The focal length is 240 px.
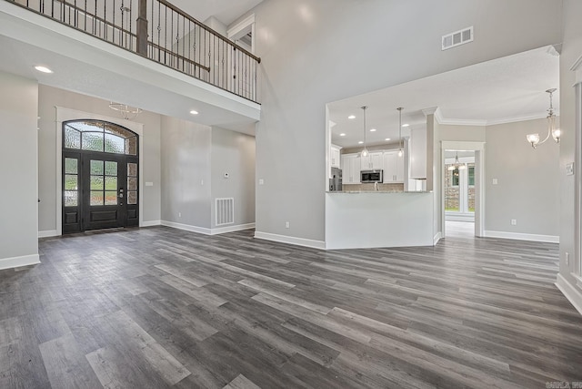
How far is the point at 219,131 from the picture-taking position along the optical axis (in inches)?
240

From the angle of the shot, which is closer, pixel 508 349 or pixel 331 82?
pixel 508 349

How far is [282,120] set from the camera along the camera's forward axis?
5039mm

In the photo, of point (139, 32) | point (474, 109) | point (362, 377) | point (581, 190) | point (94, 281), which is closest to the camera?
point (362, 377)

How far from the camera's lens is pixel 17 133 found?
3383 millimetres

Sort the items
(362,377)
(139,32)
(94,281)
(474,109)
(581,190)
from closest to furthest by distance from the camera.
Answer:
(362,377), (581,190), (94,281), (139,32), (474,109)

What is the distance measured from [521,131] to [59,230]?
11049 millimetres

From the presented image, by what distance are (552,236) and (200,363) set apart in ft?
22.9

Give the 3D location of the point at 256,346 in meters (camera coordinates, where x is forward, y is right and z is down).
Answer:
(1.65, -0.24, 1.05)

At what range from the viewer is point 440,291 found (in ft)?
8.28

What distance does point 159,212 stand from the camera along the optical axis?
25.1 feet

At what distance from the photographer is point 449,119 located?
17.9 feet

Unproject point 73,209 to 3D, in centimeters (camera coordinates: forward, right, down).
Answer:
(607, -557, 37)

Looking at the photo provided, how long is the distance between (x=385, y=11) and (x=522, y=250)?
475 cm

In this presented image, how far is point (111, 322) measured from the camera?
1.96 m

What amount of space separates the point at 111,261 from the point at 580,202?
226 inches

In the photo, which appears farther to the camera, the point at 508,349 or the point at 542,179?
the point at 542,179

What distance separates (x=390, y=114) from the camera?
5.01m

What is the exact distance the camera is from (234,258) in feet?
12.5

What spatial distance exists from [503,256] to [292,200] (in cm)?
371

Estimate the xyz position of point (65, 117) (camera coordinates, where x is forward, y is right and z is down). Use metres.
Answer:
(5.90, -5.59, -1.92)

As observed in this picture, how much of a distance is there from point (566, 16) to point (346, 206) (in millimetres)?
3415

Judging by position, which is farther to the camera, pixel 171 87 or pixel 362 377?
pixel 171 87
